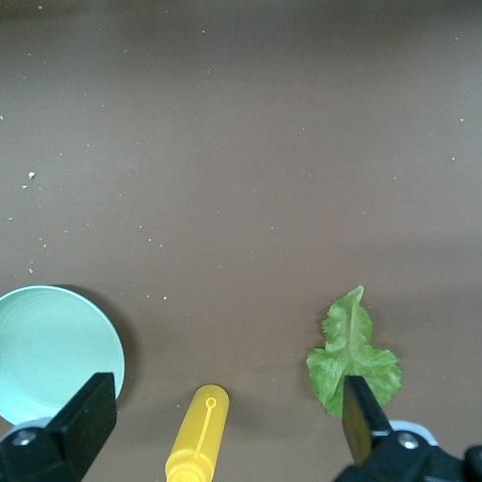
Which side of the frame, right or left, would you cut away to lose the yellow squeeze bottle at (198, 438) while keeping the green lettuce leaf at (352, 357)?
left
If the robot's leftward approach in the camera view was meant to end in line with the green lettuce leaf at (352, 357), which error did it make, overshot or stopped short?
overshot
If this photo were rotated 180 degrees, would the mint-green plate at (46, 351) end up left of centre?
no
